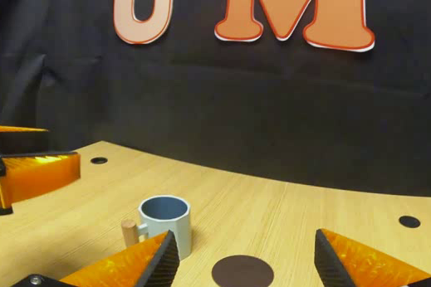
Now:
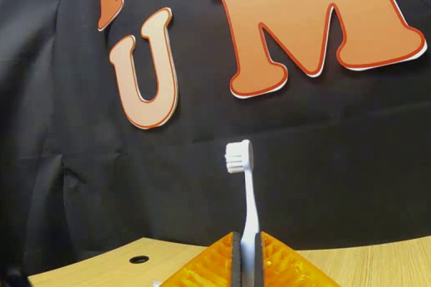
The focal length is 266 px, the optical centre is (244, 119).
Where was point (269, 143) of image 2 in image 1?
[232, 79]
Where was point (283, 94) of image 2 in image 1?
[254, 45]
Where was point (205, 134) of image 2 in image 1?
[182, 59]
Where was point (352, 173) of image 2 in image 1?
[285, 117]
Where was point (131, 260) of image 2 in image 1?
[92, 160]
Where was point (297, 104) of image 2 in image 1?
[262, 56]
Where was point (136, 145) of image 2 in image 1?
[117, 54]
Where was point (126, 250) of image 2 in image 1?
[88, 150]
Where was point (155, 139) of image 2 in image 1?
[137, 53]
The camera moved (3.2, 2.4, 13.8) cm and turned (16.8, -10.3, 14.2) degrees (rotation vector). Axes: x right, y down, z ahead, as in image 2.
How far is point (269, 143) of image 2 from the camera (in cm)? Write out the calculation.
In image 1: (232, 79)
Lens distortion: too large to triangulate
Estimated depth ≈ 48.4 cm
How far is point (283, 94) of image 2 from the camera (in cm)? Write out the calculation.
In image 1: (254, 45)
Lens distortion: too large to triangulate
Estimated depth ≈ 45.1 cm
